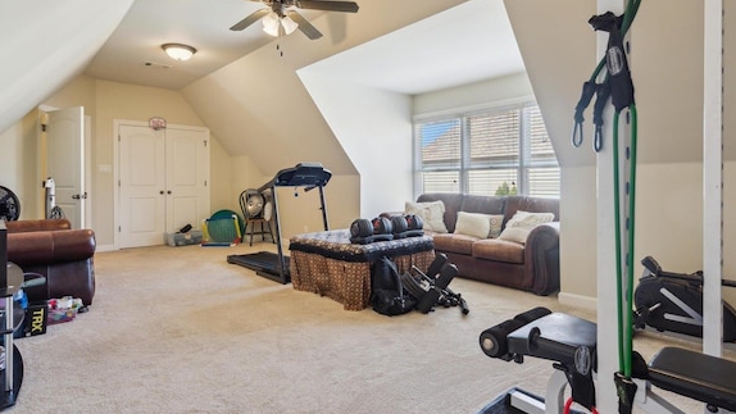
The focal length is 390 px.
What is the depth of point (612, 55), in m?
0.991
